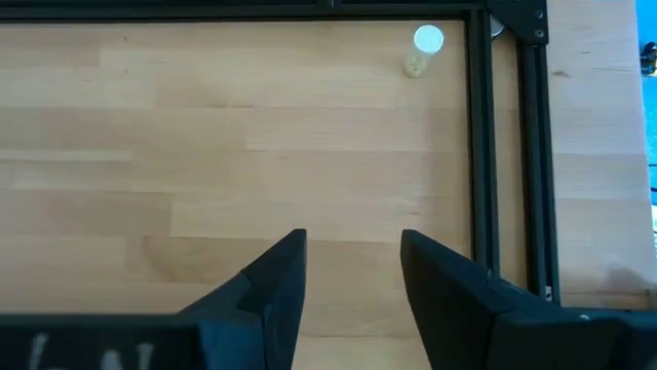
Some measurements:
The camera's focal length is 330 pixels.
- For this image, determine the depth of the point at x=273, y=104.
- 37.0 centimeters
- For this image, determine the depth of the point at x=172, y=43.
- 38.5 centimeters
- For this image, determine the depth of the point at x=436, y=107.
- 36.0 centimeters
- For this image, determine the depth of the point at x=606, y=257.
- 32.6 centimeters
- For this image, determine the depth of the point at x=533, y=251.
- 32.4 centimeters
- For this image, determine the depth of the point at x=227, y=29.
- 38.3 centimeters
